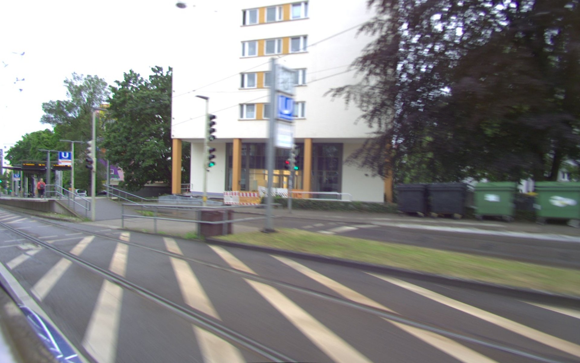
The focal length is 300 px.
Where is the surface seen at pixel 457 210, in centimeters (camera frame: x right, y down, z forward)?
(662, 111, 1160)

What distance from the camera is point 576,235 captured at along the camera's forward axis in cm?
830

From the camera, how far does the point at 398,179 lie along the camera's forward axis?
17.1 meters

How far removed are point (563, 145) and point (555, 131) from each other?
282 centimetres

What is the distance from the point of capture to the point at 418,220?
1242 cm

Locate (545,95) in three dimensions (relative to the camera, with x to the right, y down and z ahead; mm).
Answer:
(10006, -3196, 11606)

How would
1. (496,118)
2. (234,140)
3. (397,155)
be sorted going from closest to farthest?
(496,118)
(397,155)
(234,140)

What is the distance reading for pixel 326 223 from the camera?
13891 mm

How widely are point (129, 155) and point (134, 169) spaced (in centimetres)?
352

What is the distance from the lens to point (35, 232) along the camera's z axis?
12032 mm

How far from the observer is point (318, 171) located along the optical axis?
27648 millimetres

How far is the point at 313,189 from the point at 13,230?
20652mm

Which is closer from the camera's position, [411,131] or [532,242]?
[532,242]

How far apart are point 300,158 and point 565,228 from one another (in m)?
20.5

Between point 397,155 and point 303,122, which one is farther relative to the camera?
point 303,122

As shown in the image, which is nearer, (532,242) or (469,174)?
(532,242)

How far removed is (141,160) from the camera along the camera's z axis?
3533cm

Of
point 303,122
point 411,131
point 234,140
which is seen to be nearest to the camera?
point 411,131

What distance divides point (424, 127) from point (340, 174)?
1330 cm

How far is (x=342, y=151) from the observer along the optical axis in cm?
2698

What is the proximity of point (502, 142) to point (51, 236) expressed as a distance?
712 inches

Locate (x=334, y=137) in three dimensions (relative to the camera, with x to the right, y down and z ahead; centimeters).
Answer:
(391, -333, 2417)

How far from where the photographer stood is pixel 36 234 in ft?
36.6
